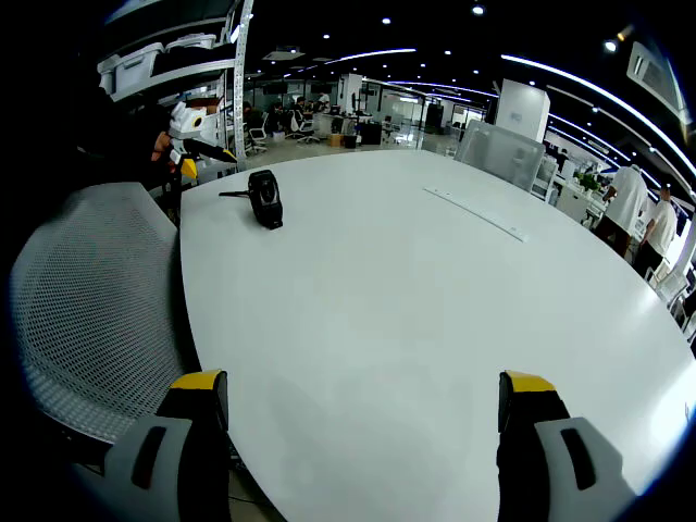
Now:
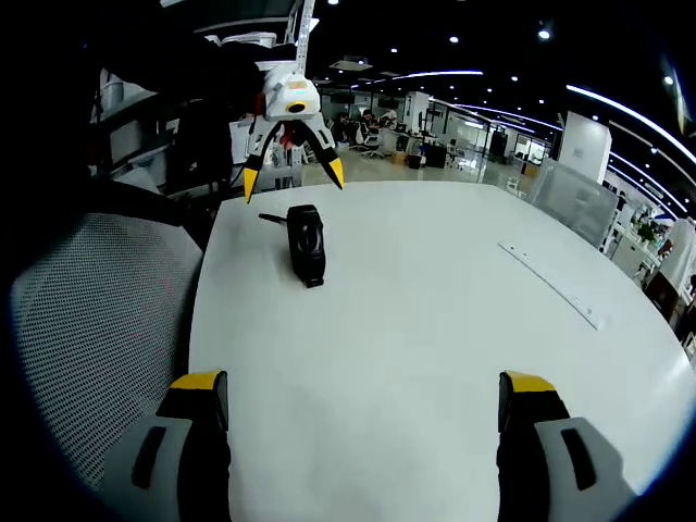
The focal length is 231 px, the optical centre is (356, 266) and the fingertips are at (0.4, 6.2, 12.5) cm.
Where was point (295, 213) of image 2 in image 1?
[255, 176]
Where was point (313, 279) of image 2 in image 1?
[274, 222]
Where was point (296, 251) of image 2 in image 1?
[258, 204]
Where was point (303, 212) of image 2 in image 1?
[262, 174]
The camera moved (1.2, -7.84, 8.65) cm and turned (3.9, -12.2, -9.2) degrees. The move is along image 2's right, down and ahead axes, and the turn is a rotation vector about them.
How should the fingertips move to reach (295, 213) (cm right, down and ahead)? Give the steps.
Same point in image 1: (255, 176)
Lens distortion: too large to triangulate
Depth ~ 29.9 cm
Right of the camera ~ -8.3 cm
Down from the camera ~ -7.2 cm
From the fingertips = (right, down, depth) - fingertips = (-8.3, -7.2, 29.9) - (0.4, 6.2, 12.5) = (-8.7, -13.4, 17.4) cm
Would closing now pinch that exact spot? no
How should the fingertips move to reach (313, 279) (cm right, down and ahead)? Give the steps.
Same point in image 1: (274, 222)
Lens distortion: too large to triangulate
Depth ~ 30.3 cm
Right of the camera ~ -5.8 cm
Down from the camera ~ 1.7 cm
From the fingertips = (right, down, depth) - fingertips = (-5.8, 1.7, 30.3) - (0.4, 6.2, 12.5) = (-6.2, -4.5, 17.8) cm
Would closing now pinch that exact spot? no
